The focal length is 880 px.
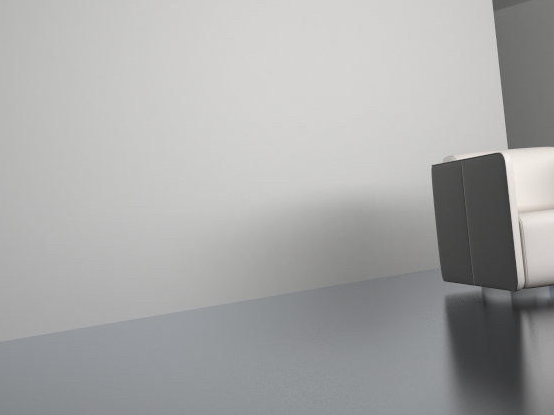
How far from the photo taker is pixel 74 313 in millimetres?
4576

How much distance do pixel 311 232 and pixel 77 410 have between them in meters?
3.10

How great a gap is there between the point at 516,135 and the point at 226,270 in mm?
4231

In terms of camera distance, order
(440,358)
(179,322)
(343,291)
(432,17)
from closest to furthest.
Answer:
(440,358) < (179,322) < (343,291) < (432,17)

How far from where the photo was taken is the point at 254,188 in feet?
17.2

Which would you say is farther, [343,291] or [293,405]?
[343,291]

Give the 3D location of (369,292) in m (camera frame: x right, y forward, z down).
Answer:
(0.51, 4.90, 0.47)

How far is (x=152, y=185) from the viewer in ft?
16.0

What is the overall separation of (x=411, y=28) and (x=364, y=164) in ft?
3.63

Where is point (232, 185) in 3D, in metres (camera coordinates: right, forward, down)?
(-0.26, 5.16, -0.13)

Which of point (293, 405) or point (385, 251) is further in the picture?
point (385, 251)

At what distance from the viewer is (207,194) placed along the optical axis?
5062 millimetres

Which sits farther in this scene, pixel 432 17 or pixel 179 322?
pixel 432 17

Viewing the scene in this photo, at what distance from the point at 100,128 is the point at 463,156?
1.90m

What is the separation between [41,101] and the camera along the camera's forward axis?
14.8 feet

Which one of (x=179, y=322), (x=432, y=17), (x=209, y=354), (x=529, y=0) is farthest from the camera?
(x=529, y=0)

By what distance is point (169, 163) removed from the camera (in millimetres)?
4932

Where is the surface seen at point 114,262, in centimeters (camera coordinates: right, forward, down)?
(-84, 471, 28)

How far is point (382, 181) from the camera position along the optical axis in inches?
231

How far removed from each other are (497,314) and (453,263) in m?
0.93

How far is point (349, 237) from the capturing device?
566 cm

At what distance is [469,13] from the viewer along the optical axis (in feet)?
21.3

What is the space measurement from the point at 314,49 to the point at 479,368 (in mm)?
3462
